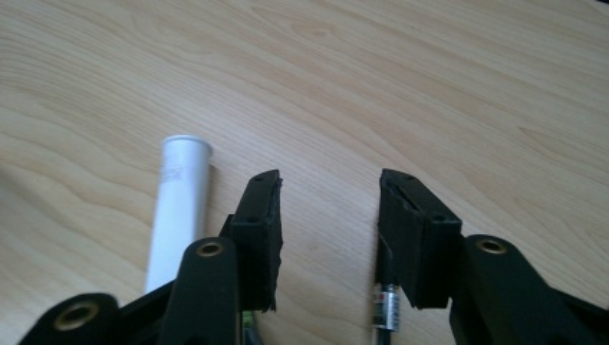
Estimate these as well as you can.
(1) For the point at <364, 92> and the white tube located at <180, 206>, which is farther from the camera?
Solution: the point at <364, 92>
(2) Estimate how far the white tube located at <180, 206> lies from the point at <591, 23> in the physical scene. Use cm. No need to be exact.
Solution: 36 cm
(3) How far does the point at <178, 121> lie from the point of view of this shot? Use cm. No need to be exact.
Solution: 20 cm
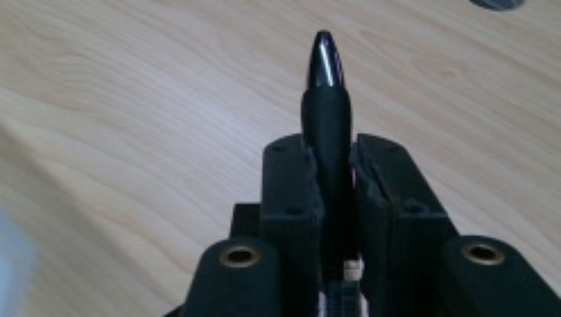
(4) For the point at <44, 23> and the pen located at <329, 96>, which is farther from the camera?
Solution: the point at <44, 23>
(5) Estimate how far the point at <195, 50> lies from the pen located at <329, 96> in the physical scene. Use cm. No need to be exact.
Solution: 22 cm
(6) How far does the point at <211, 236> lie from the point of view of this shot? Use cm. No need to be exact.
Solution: 24 cm
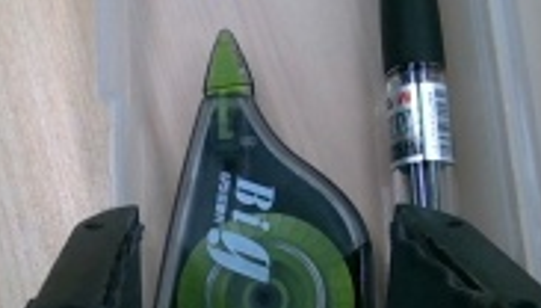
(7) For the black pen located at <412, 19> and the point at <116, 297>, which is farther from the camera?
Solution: the black pen located at <412, 19>
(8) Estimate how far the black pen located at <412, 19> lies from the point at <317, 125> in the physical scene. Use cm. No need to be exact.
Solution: 3 cm
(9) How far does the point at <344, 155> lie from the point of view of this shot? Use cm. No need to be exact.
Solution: 13 cm
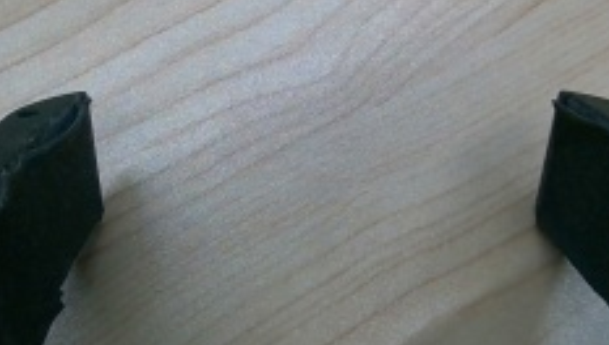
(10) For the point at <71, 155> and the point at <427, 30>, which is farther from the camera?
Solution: the point at <427, 30>
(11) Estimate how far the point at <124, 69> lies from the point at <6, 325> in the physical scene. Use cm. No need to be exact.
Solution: 6 cm
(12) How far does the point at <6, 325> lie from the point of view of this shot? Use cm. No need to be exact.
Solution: 7 cm
